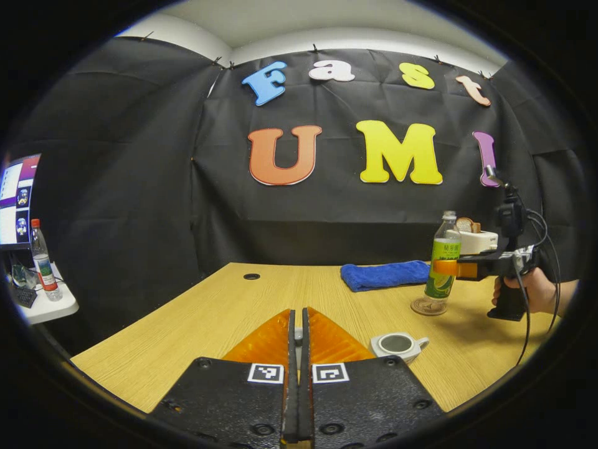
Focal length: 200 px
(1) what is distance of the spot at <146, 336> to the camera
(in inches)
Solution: Approx. 8.1 inches
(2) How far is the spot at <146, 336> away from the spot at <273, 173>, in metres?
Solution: Approx. 0.729 metres
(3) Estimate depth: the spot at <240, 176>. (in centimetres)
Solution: Approx. 77.9 centimetres
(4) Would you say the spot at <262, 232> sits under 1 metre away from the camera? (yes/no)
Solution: Yes
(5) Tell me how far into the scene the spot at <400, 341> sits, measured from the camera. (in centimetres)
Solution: Approx. 18.2 centimetres
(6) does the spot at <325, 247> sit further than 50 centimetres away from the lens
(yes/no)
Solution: Yes
